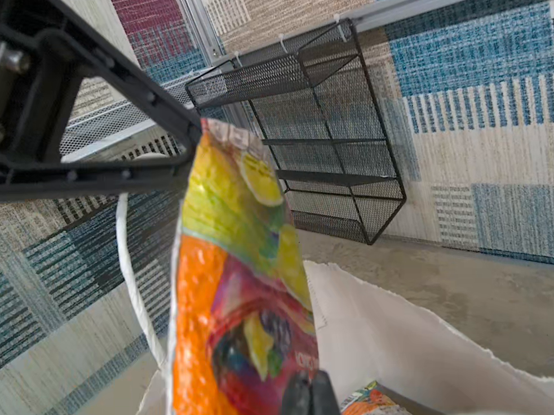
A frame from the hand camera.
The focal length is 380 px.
| the surface at x=22, y=88 distance from lens (millimeters) | 119 |
| estimated 3D distance, the surface at x=492, y=272 to the surface at x=365, y=159 (millimeters) | 270 |
| larger camera distance the surface at x=168, y=122 or the surface at x=83, y=383 | surface at x=83, y=383 |
| spatial distance the surface at x=65, y=212 to the surface at x=22, y=88 (millimeters) | 663 |
